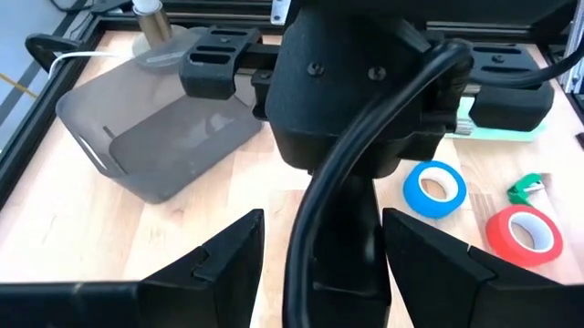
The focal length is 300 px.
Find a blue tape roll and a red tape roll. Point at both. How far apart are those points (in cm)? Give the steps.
Blue tape roll: at (434, 208), depth: about 31.6 cm
Red tape roll: at (526, 256), depth: about 28.8 cm
Difference across the image: about 8.9 cm
Depth difference = 31.6 - 28.8 = 2.8 cm
Total distance = sqrt(difference across the image^2 + depth difference^2) = sqrt(8.9^2 + 2.8^2) = 9.3 cm
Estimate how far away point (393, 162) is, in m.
0.101
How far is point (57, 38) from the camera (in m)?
0.426
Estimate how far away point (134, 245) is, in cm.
31.1
